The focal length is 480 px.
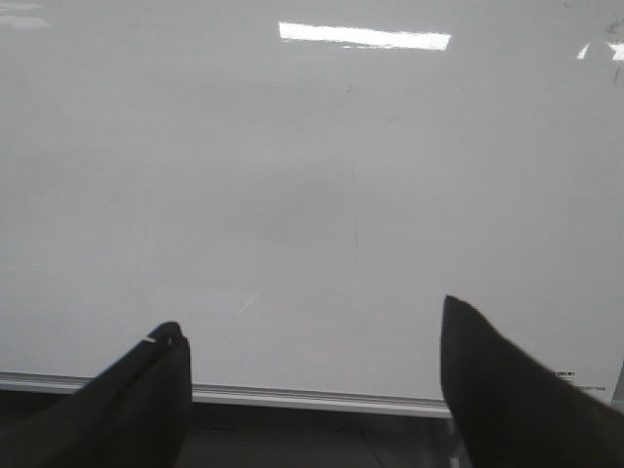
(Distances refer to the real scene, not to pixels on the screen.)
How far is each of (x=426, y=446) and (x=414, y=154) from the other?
935 mm

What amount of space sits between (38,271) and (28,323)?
0.05m

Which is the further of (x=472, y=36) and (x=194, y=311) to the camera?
(x=194, y=311)

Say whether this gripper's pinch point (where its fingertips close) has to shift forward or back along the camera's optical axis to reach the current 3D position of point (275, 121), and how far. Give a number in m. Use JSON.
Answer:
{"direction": "forward", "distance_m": 0.239}

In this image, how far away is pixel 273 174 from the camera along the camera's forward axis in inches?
14.50

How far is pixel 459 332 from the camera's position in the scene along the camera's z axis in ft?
0.34

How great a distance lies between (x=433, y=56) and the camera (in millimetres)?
340

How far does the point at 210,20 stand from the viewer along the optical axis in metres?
0.34

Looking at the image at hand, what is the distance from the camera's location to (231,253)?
1.277 ft

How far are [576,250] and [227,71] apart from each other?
30.3cm

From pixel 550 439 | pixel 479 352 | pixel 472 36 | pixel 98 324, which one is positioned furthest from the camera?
pixel 98 324

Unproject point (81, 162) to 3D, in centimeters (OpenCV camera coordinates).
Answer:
(-17.3, -4.6, 36.8)

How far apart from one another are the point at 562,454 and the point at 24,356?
1.523 feet

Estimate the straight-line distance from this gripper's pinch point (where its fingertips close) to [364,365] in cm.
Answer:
32.1

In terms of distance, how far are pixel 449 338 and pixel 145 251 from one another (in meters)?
0.32

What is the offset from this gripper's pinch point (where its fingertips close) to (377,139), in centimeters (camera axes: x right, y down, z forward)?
(4.8, -9.4, 24.2)

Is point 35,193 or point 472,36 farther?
point 35,193

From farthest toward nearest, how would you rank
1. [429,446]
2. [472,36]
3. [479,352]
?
[429,446]
[472,36]
[479,352]

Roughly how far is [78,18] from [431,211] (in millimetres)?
290

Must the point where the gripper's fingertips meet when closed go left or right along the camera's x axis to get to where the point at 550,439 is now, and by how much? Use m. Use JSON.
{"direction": "right", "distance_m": 0.031}

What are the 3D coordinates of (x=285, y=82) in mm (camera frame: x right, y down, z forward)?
(-17, -101, 347)

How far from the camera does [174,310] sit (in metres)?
0.41

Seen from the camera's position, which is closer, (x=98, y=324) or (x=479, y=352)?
(x=479, y=352)

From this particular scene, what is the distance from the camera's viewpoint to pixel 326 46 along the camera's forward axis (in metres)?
0.34

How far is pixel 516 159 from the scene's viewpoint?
1.188 feet

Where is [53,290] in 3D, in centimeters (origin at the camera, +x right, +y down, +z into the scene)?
(-21.2, 5.6, 40.2)

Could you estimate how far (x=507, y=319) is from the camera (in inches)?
15.92
